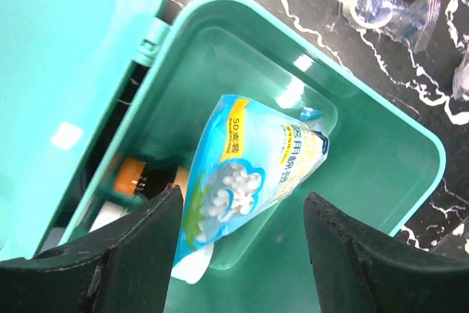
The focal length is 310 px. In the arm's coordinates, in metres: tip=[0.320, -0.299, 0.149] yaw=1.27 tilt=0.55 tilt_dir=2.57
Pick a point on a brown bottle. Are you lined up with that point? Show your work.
Brown bottle: pixel (136, 178)
Spot straight below the gripper: (241, 194)
Error right in the image ≈ -0.067 m
Error up in the image ≈ -0.030 m, after correcting for the viewing angle (in raw pixels, the point is above the landing spot)
Image right, in the arm's axes = (cos(yaw), sin(yaw)) = (cos(1.27), sin(1.27)) = (0.296, 0.955)
Image up, in the arm's axes = (-sin(yaw), cos(yaw)) = (-0.955, 0.296)
Move = error right × image right + error up × image up = -0.067 × (0.296, 0.955) + (-0.030) × (-0.955, 0.296) = (0.009, -0.073) m
Goal = tip + move = (0.320, -0.299) + (0.009, -0.073) = (0.329, -0.372) m
Distance to move = √(0.009² + (-0.073)²) = 0.074 m
Lined up (within 0.02 m)? 0.074 ≥ 0.02, so no
